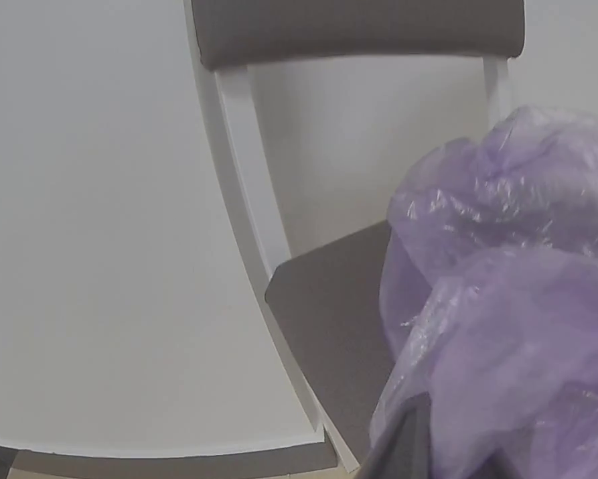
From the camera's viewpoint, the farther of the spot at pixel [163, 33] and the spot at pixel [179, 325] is the spot at pixel [179, 325].
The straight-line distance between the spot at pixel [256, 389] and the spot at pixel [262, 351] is 0.072 metres.
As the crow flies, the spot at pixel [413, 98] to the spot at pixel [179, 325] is 0.500 metres.
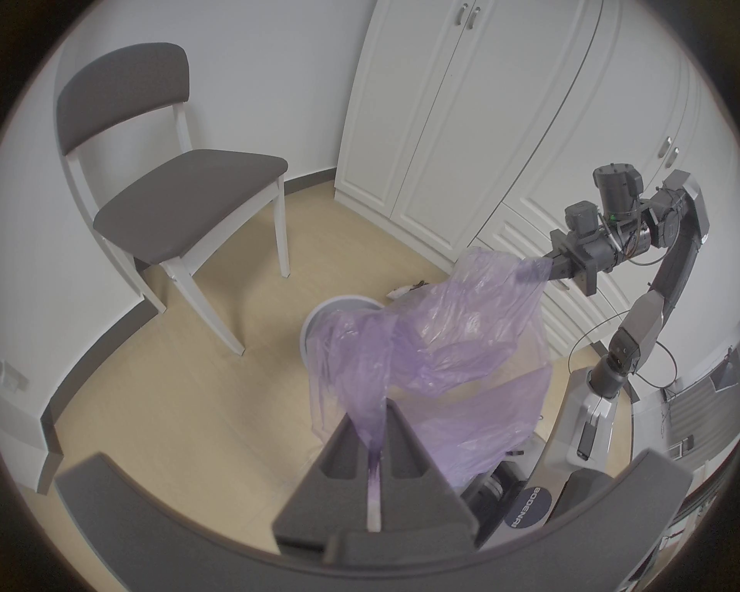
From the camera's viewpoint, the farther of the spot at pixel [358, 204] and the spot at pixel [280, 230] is the spot at pixel [358, 204].
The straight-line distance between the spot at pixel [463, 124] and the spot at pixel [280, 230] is 0.740 metres.
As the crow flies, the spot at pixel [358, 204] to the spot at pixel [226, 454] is 1.208 metres.
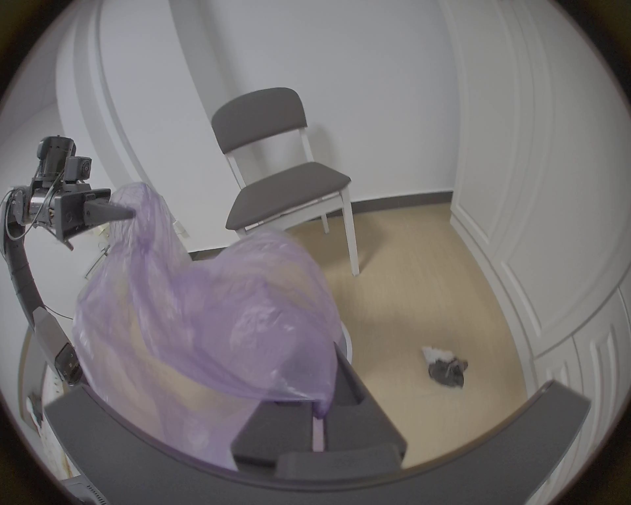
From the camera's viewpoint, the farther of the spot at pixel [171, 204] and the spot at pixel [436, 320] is the spot at pixel [171, 204].
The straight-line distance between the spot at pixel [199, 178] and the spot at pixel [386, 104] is 1.020 metres.
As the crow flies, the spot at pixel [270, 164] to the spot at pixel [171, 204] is 0.687 metres.
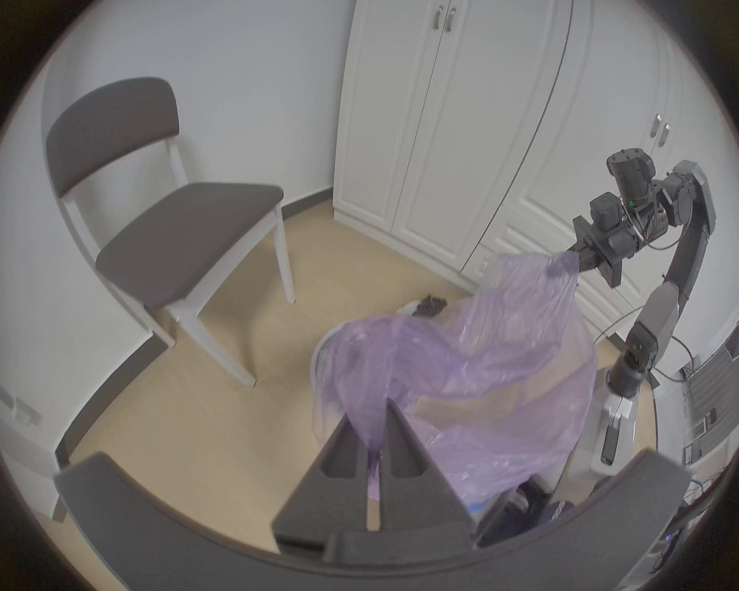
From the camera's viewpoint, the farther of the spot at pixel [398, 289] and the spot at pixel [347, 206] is the spot at pixel [347, 206].
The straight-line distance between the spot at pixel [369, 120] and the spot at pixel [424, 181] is 0.362 metres.
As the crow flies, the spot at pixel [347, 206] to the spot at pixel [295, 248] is 0.370 metres.
